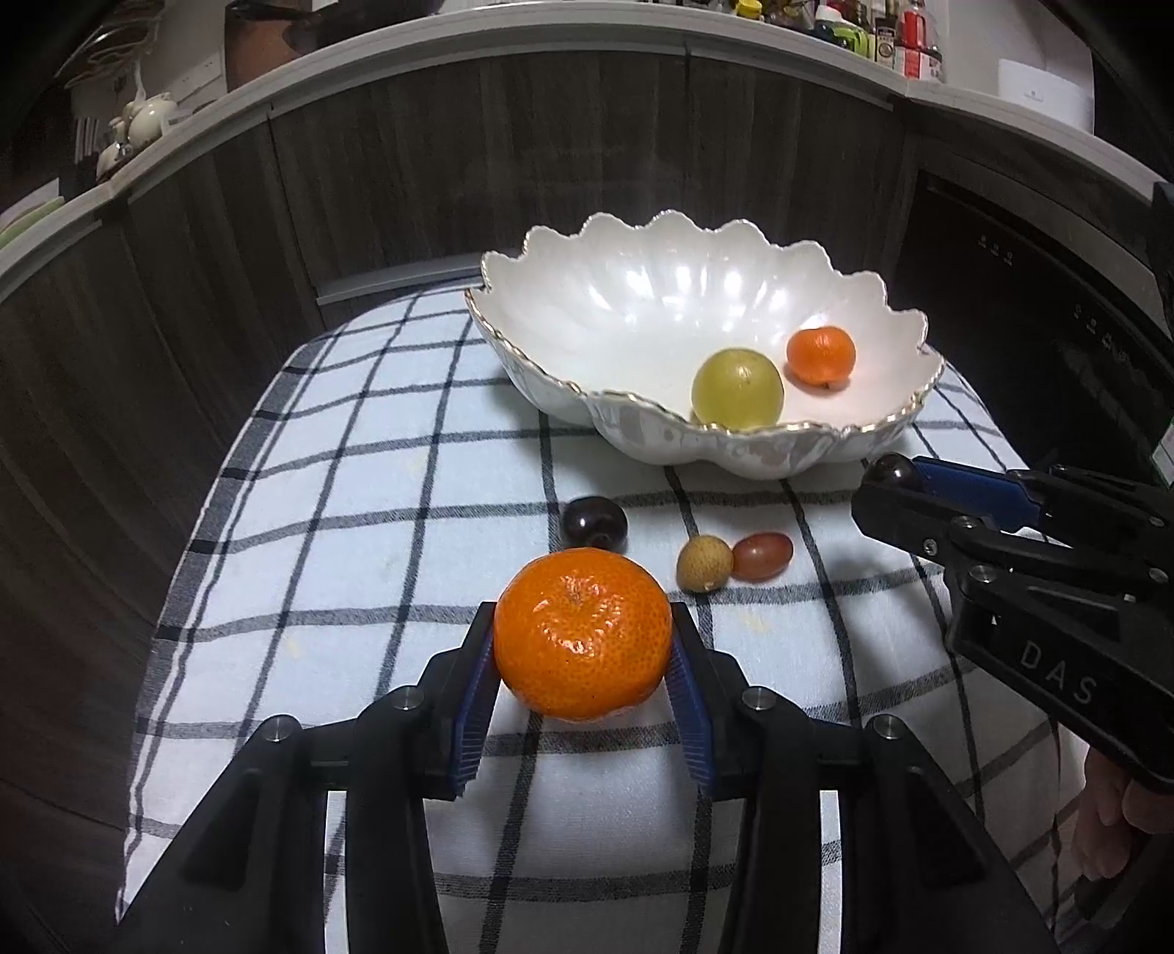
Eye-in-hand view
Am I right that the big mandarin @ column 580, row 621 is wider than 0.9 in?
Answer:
Yes
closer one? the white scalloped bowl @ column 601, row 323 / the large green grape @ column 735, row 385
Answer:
The large green grape
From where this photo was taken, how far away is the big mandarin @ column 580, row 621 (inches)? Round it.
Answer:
~4 in
